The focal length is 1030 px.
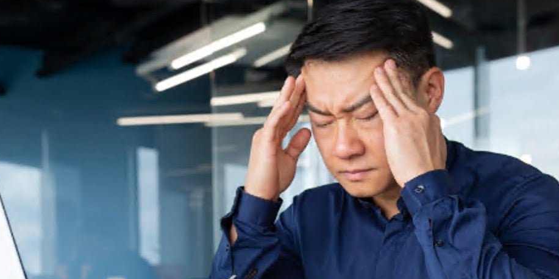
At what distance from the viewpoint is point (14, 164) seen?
4.26 m

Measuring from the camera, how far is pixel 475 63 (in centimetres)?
435

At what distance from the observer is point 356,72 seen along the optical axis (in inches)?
69.9

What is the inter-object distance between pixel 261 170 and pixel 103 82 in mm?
2563

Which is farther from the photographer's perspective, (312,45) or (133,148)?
(133,148)

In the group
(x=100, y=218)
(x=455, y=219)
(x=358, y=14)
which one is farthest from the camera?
(x=100, y=218)

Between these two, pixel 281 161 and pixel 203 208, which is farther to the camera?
pixel 203 208

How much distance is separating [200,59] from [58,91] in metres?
0.62

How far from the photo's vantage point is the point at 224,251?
186cm

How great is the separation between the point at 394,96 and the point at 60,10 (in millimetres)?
2866

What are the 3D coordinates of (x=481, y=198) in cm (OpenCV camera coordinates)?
(34, 10, 176)

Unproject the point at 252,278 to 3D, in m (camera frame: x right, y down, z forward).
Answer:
(-0.05, 0.25, 1.84)

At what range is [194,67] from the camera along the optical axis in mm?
4351

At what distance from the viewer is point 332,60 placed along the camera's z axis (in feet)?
5.89

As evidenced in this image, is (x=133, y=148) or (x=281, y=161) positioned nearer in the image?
(x=281, y=161)

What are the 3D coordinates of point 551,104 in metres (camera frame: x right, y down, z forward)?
(1.09, -0.14, 4.24)

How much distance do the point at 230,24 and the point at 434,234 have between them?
294 cm

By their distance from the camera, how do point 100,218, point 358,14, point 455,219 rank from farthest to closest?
1. point 100,218
2. point 358,14
3. point 455,219

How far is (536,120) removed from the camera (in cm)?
426

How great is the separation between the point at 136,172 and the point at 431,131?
278 cm

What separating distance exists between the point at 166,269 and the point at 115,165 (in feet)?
1.59

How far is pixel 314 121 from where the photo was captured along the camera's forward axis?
1808 millimetres

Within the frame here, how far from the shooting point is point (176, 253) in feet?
14.1
